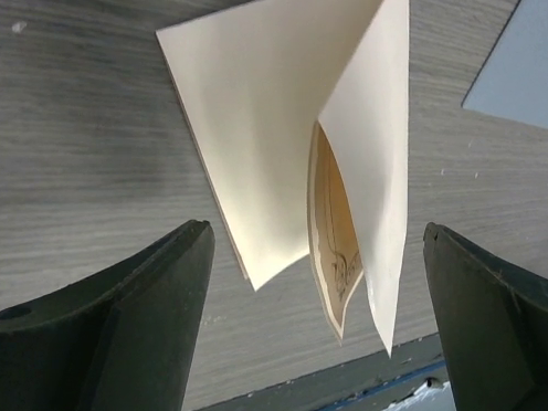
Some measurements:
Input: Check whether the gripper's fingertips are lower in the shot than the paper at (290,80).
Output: yes
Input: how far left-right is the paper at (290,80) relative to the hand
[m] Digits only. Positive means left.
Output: 0.010
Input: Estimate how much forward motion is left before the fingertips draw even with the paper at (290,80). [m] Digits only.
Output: 0.050
